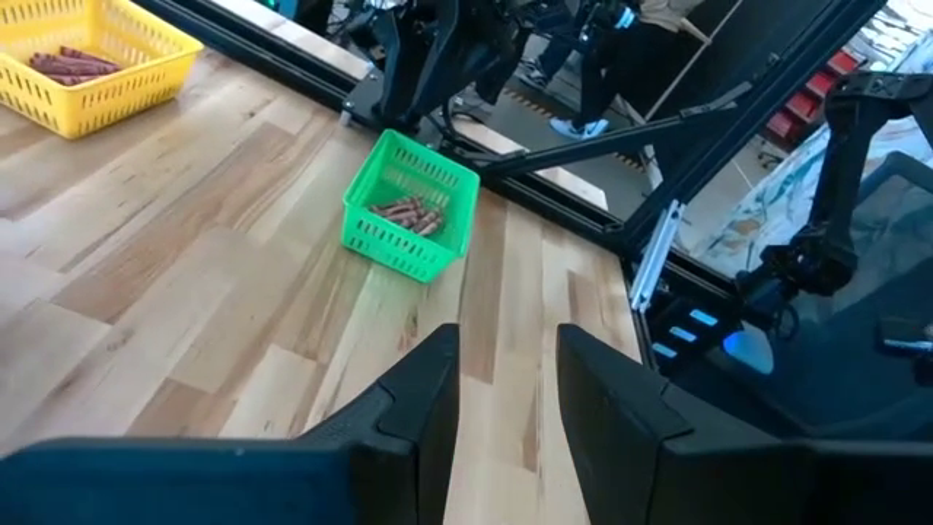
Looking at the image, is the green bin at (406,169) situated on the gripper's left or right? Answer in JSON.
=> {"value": "left"}
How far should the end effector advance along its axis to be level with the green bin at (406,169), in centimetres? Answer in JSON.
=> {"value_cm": 42.8}
